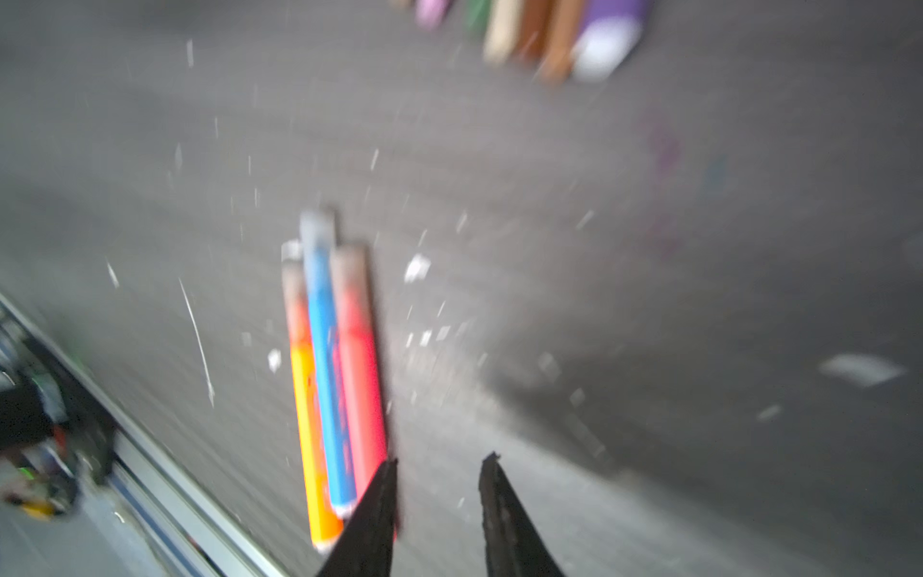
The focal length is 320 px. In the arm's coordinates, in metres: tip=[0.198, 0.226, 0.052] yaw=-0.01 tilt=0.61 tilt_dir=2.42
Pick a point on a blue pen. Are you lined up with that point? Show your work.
Blue pen: pixel (318, 239)
Spot straight below the gripper: (487, 416)
Gap right in the image: about -0.078 m
Gap up in the image: about 0.068 m
Image right, in the arm's axes = (cos(yaw), sin(yaw)) = (cos(-0.01), sin(-0.01)) = (1.000, -0.010)
Image up, in the arm's axes = (-sin(yaw), cos(yaw)) = (0.010, 1.000)
Move = gap right * image right + gap up * image up = -0.078 * (1.000, -0.010) + 0.068 * (0.010, 1.000) = (-0.077, 0.069) m
Target = tip + move = (0.198, 0.226) + (-0.077, 0.069) = (0.121, 0.295) m
Distance to move = sqrt((-0.077)^2 + 0.069^2) = 0.103 m
Lined up (within 0.02 m)? 0.103 >= 0.02, so no
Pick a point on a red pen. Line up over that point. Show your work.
Red pen: pixel (347, 257)
Spot straight below the gripper: (487, 416)
Gap right in the image: about -0.061 m
Gap up in the image: about 0.060 m
Image right, in the arm's axes = (cos(yaw), sin(yaw)) = (cos(-0.01), sin(-0.01)) = (1.000, -0.010)
Image up, in the arm's axes = (-sin(yaw), cos(yaw)) = (0.010, 1.000)
Move = gap right * image right + gap up * image up = -0.061 * (1.000, -0.010) + 0.060 * (0.010, 1.000) = (-0.060, 0.061) m
Target = tip + move = (0.198, 0.226) + (-0.060, 0.061) = (0.138, 0.287) m
Distance to move = sqrt((-0.060)^2 + 0.061^2) = 0.086 m
Lined up to begin with (within 0.02 m)? 0.086 >= 0.02, so no
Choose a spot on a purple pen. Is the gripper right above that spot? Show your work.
Purple pen: pixel (610, 31)
Spot straight below the gripper: (487, 416)
Gap right in the image: about 0.040 m
Gap up in the image: about 0.118 m
Image right, in the arm's axes = (cos(yaw), sin(yaw)) = (cos(-0.01), sin(-0.01)) = (1.000, -0.010)
Image up, in the arm's axes = (-sin(yaw), cos(yaw)) = (0.010, 1.000)
Move = gap right * image right + gap up * image up = 0.040 * (1.000, -0.010) + 0.118 * (0.010, 1.000) = (0.041, 0.118) m
Target = tip + move = (0.198, 0.226) + (0.041, 0.118) = (0.239, 0.344) m
Distance to move = sqrt(0.041^2 + 0.118^2) = 0.125 m
Lined up (within 0.02 m)? 0.125 >= 0.02, so no
